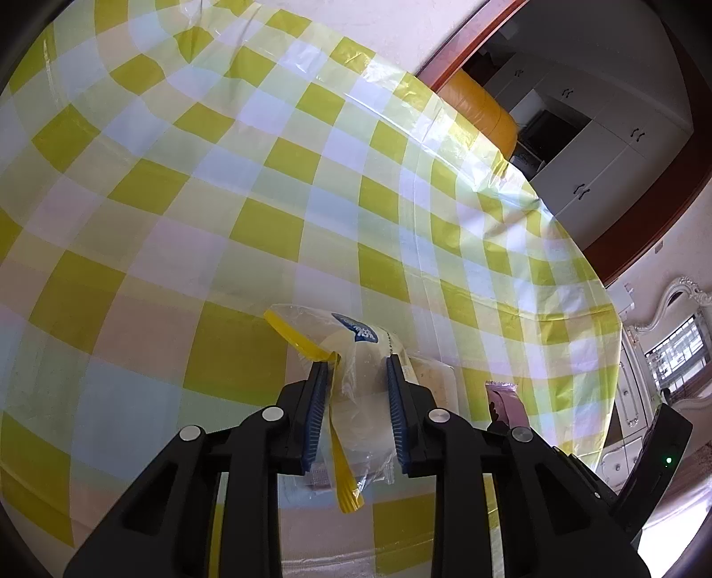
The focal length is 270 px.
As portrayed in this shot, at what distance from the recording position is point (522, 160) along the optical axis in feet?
7.017

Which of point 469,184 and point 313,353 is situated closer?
point 313,353

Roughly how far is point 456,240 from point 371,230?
154 millimetres

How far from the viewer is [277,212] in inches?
8.71

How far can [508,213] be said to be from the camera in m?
0.437

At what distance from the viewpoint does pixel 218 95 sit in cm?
22.2

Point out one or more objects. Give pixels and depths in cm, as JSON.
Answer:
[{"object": "checked tablecloth", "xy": [222, 200], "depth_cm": 19.3}, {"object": "pink packet", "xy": [505, 402], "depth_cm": 17.9}]

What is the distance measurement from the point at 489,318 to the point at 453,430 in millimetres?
296

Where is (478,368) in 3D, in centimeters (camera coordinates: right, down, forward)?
(12.6, 7.6, 26.0)

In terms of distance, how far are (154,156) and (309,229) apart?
163mm

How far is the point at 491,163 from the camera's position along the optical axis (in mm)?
419

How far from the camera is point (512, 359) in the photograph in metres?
0.311

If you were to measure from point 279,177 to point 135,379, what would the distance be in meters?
0.218

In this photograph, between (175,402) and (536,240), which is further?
(536,240)

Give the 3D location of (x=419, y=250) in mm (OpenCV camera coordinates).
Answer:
(73, -54, 314)

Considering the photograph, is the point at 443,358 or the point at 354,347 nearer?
the point at 354,347

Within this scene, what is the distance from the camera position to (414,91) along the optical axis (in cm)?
32.9

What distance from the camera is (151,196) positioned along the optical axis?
0.506 ft
